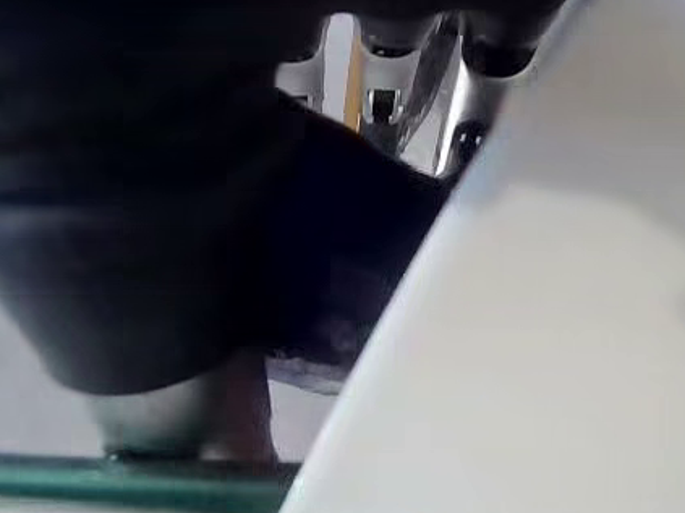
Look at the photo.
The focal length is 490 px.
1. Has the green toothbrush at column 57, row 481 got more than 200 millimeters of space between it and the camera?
No
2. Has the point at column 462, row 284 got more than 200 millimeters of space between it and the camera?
No
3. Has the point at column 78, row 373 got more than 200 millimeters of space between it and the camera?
No
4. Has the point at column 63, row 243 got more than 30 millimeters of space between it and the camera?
Yes
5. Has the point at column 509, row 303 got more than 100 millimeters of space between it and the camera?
No
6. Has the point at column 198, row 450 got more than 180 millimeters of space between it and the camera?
No
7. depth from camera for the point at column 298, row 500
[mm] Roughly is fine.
76 millimeters
